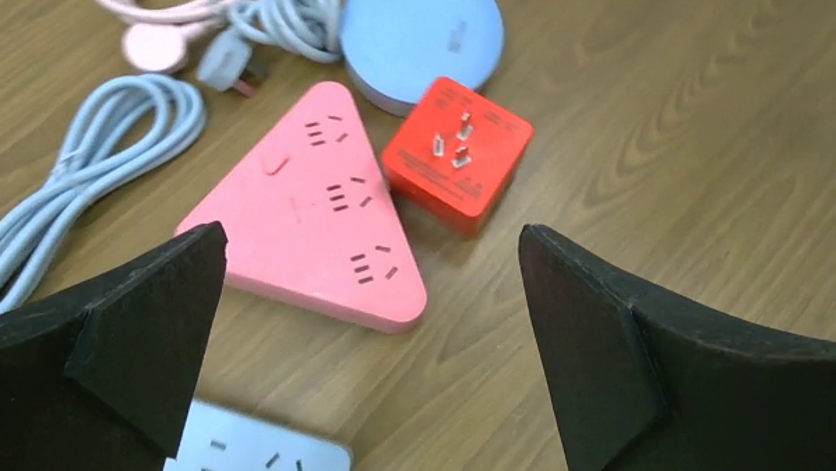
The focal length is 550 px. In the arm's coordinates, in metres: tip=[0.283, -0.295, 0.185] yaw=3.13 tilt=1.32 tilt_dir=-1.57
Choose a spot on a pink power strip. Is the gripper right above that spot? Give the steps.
Pink power strip: pixel (303, 208)
Where the gripper would land: (401, 322)
Offset right in the image ≈ -0.052 m
Offset up in the image ≈ 0.059 m
Image right, in the arm's axes = (cos(yaw), sin(yaw)) = (cos(3.13), sin(3.13)) = (-1.000, 0.012)
Image up, in the arm's axes = (-sin(yaw), cos(yaw)) = (-0.012, -1.000)
Move = offset right × image right + offset up × image up = -0.052 × (-1.000, 0.012) + 0.059 × (-0.012, -1.000) = (0.051, -0.060) m
New position = tip + move = (0.283, -0.295) + (0.051, -0.060) = (0.334, -0.355) m
Length of the move = √(0.051² + (-0.060)²) = 0.079 m
Lined up (within 0.02 m)? 0.079 ≥ 0.02, so no
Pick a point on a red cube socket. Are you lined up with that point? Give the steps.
Red cube socket: pixel (455, 151)
Where the gripper would land: (401, 322)
Offset right in the image ≈ 0.029 m
Offset up in the image ≈ 0.074 m
Image right, in the arm's axes = (cos(yaw), sin(yaw)) = (cos(3.13), sin(3.13)) = (-1.000, 0.012)
Image up, in the arm's axes = (-sin(yaw), cos(yaw)) = (-0.012, -1.000)
Move = offset right × image right + offset up × image up = 0.029 × (-1.000, 0.012) + 0.074 × (-0.012, -1.000) = (-0.030, -0.074) m
New position = tip + move = (0.283, -0.295) + (-0.030, -0.074) = (0.253, -0.369) m
Length of the move = √((-0.030)² + (-0.074)²) = 0.080 m
Lined up (within 0.02 m)? 0.080 ≥ 0.02, so no
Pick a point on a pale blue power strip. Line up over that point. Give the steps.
Pale blue power strip: pixel (422, 23)
Where the gripper would land: (401, 322)
Offset right in the image ≈ 0.016 m
Offset up in the image ≈ 0.179 m
Image right, in the arm's axes = (cos(yaw), sin(yaw)) = (cos(3.13), sin(3.13)) = (-1.000, 0.012)
Image up, in the arm's axes = (-sin(yaw), cos(yaw)) = (-0.012, -1.000)
Move = offset right × image right + offset up × image up = 0.016 × (-1.000, 0.012) + 0.179 × (-0.012, -1.000) = (-0.018, -0.179) m
New position = tip + move = (0.283, -0.295) + (-0.018, -0.179) = (0.265, -0.474) m
Length of the move = √((-0.018)² + (-0.179)²) = 0.180 m
Lined up before moving (within 0.02 m)? 0.180 ≥ 0.02, so no
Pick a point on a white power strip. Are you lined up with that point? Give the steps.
White power strip: pixel (236, 456)
Where the gripper would land: (401, 322)
Offset right in the image ≈ -0.081 m
Offset up in the image ≈ -0.061 m
Image right, in the arm's axes = (cos(yaw), sin(yaw)) = (cos(3.13), sin(3.13)) = (-1.000, 0.012)
Image up, in the arm's axes = (-sin(yaw), cos(yaw)) = (-0.012, -1.000)
Move = offset right × image right + offset up × image up = -0.081 × (-1.000, 0.012) + (-0.061) × (-0.012, -1.000) = (0.082, 0.060) m
New position = tip + move = (0.283, -0.295) + (0.082, 0.060) = (0.365, -0.235) m
Length of the move = √(0.082² + 0.060²) = 0.102 m
Lined up (within 0.02 m)? 0.102 ≥ 0.02, so no
